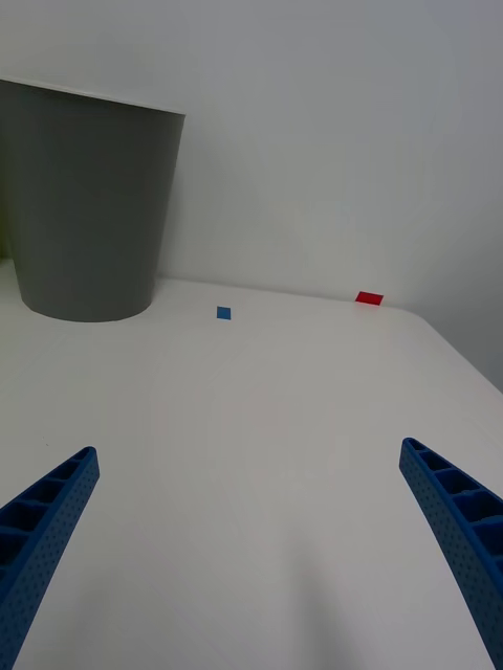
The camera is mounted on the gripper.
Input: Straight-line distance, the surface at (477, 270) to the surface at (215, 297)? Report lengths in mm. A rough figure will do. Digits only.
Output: 411
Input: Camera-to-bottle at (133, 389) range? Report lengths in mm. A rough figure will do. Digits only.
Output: Not in frame
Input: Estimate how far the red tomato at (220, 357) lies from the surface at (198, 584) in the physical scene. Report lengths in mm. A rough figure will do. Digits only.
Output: Not in view
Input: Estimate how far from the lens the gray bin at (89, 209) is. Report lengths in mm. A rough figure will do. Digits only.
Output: 414
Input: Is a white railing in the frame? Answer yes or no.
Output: No
